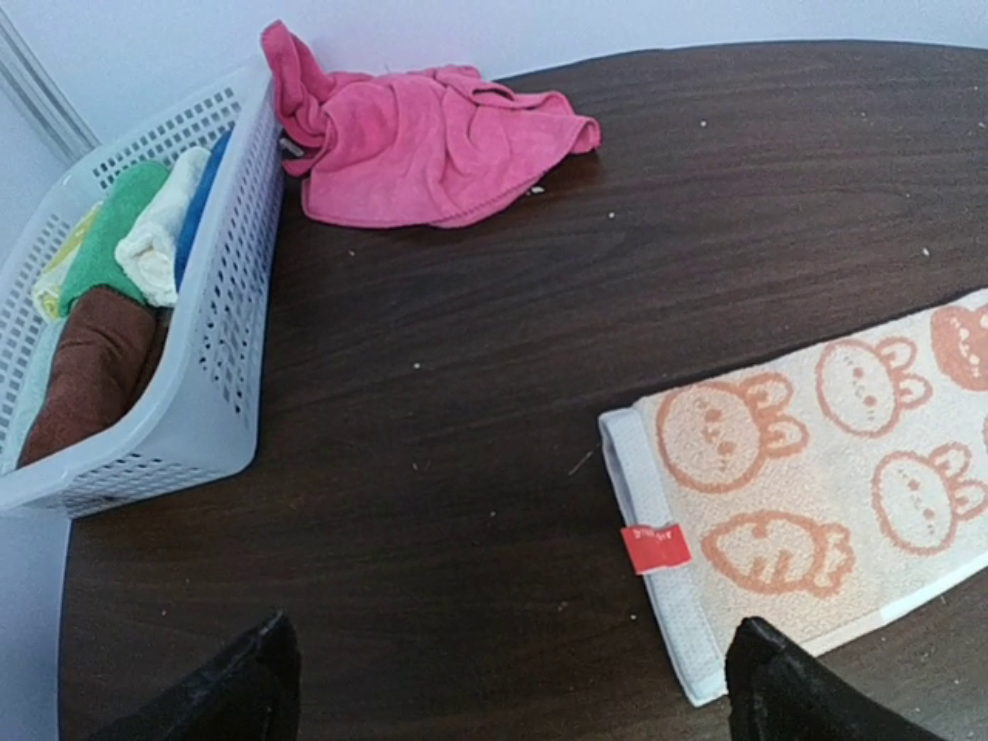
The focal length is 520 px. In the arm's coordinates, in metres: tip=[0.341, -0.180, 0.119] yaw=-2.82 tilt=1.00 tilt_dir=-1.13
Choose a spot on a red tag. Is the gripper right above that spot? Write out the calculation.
Red tag: at (653, 548)
Going straight down, the gripper lands at: (562, 667)
Offset right in the picture ≈ 0.038 m
Offset up in the picture ≈ 0.043 m
Picture right, in the arm's axes = (cos(yaw), sin(yaw)) = (cos(-2.82), sin(-2.82)) = (-0.949, -0.316)
Picture up, in the arm's axes = (-sin(yaw), cos(yaw)) = (0.316, -0.949)
Move = offset right * picture right + offset up * picture up = 0.038 * (-0.949, -0.316) + 0.043 * (0.316, -0.949) = (-0.022, -0.053) m
Target = tip + move = (0.341, -0.180) + (-0.022, -0.053) = (0.319, -0.233) m
Length of the move = sqrt((-0.022)^2 + (-0.053)^2) = 0.057 m
Lined up (within 0.02 m)? 0.057 >= 0.02, so no
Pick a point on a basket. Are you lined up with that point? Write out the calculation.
Basket: at (187, 436)
Going straight down, the gripper lands at: (562, 667)
Offset right in the picture ≈ -0.154 m
Offset up in the picture ≈ 0.082 m
Picture right, in the arm's axes = (cos(yaw), sin(yaw)) = (cos(-2.82), sin(-2.82)) = (-0.949, -0.316)
Picture up, in the arm's axes = (-sin(yaw), cos(yaw)) = (0.316, -0.949)
Move = offset right * picture right + offset up * picture up = -0.154 * (-0.949, -0.316) + 0.082 * (0.316, -0.949) = (0.172, -0.029) m
Target = tip + move = (0.341, -0.180) + (0.172, -0.029) = (0.513, -0.209) m
Length of the move = sqrt(0.172^2 + (-0.029)^2) = 0.174 m
Lined up (within 0.02 m)? 0.174 >= 0.02, so no
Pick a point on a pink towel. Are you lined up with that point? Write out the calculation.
Pink towel: at (437, 147)
Going straight down, the gripper lands at: (562, 667)
Offset right in the picture ≈ -0.065 m
Offset up in the picture ≈ 0.305 m
Picture right, in the arm's axes = (cos(yaw), sin(yaw)) = (cos(-2.82), sin(-2.82)) = (-0.949, -0.316)
Picture up, in the arm's axes = (-sin(yaw), cos(yaw)) = (0.316, -0.949)
Move = offset right * picture right + offset up * picture up = -0.065 * (-0.949, -0.316) + 0.305 * (0.316, -0.949) = (0.158, -0.269) m
Target = tip + move = (0.341, -0.180) + (0.158, -0.269) = (0.499, -0.449) m
Length of the move = sqrt(0.158^2 + (-0.269)^2) = 0.312 m
Lined up (within 0.02 m)? 0.312 >= 0.02, so no
